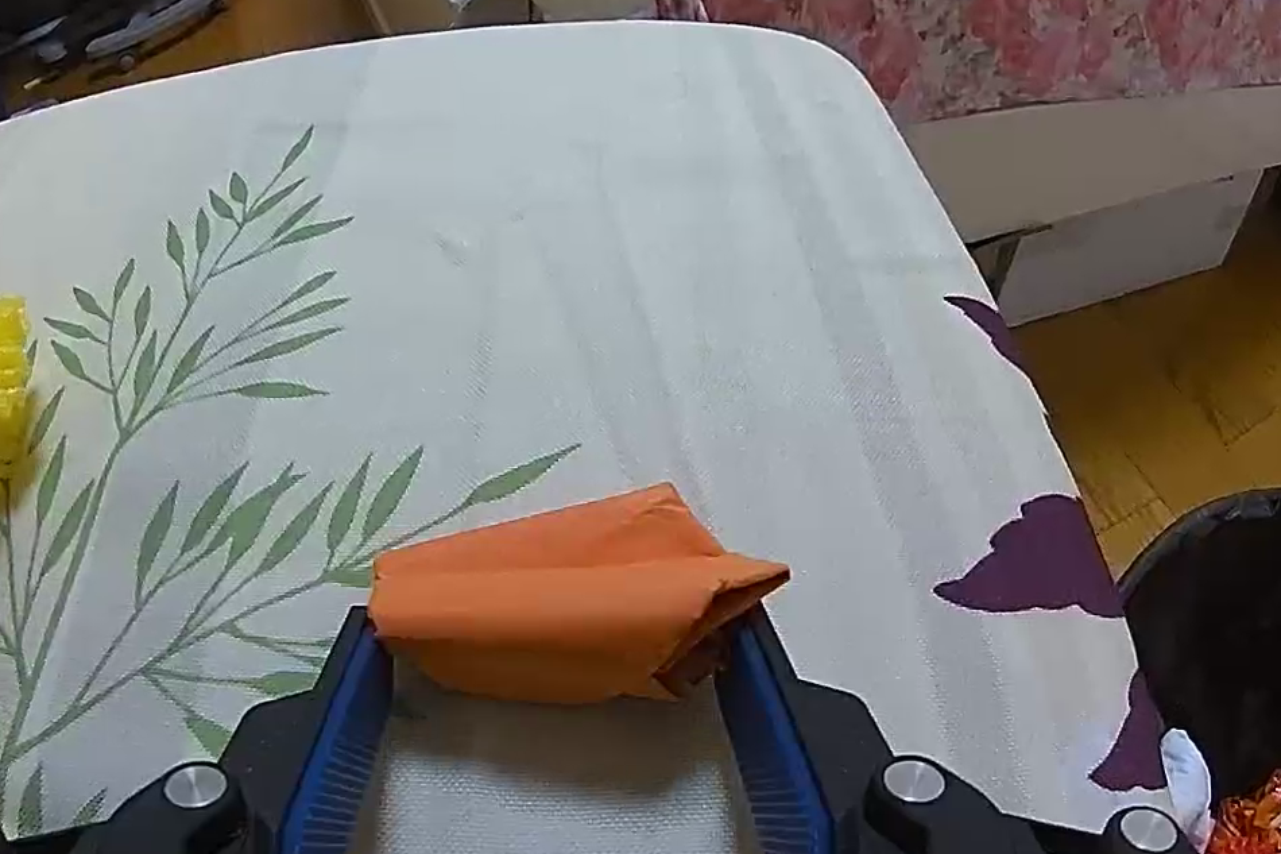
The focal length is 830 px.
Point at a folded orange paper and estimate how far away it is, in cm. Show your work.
Position in the image: (568, 601)
Endpoints: (400, 654), (780, 562)
Span in pixels = sqrt((780 - 400)**2 + (654 - 562)**2) = 391 px
Real span ~ 5.3 cm
Distance = focal length * real span / span in pixels = 830 * 5.3 / 391 = 11.3 cm
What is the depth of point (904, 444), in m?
0.152
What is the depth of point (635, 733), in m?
0.119
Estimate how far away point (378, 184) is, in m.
0.213
